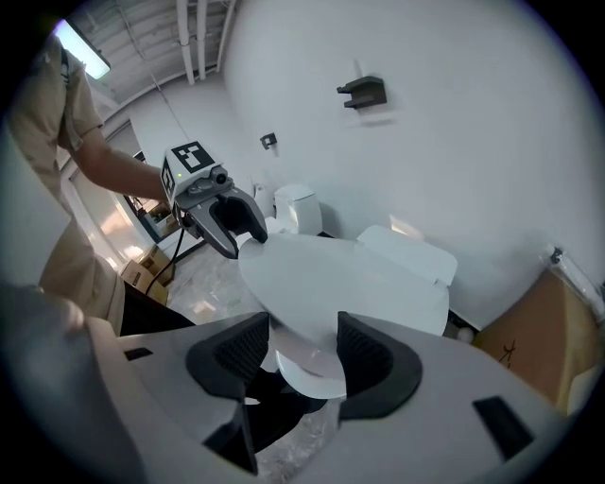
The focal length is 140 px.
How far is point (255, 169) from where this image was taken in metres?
2.167

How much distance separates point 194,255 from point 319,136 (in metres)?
2.513

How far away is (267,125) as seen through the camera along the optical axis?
119.5 centimetres

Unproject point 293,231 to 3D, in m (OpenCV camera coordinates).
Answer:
(-0.069, -0.092, 1.007)

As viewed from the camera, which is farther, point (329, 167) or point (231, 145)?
point (231, 145)

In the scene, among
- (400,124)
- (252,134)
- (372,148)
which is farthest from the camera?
(252,134)

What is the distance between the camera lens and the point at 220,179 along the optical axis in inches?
7.69

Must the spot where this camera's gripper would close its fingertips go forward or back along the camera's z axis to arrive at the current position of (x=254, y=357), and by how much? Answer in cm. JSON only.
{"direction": "back", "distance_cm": 3.4}

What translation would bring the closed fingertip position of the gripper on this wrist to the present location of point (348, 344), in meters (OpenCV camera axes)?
(0.036, 0.011, -0.029)

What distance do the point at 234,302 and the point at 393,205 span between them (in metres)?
1.387

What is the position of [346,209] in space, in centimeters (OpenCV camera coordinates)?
(30.6, -24.6, 97.1)

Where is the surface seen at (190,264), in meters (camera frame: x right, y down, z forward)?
(-1.789, 0.320, 1.909)

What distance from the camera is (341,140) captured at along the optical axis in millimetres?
671

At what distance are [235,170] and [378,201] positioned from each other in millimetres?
2280

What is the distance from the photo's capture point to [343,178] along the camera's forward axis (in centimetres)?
83.1

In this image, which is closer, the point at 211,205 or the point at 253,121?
the point at 211,205

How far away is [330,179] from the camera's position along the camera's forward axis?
0.940 metres

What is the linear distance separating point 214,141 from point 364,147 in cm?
231.9

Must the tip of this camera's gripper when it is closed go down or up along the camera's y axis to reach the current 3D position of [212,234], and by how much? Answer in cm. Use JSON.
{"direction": "up", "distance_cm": 6.5}

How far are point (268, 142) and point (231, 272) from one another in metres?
1.467

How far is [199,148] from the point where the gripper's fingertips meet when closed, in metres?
0.257

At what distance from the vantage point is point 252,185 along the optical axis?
1.753 metres

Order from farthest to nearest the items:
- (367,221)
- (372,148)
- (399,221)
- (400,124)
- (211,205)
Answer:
(367,221), (399,221), (372,148), (400,124), (211,205)

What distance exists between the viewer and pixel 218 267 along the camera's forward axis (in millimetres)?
1648

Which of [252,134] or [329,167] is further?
[252,134]

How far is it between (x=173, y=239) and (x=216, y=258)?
1.090 m

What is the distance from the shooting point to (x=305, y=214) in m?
0.936
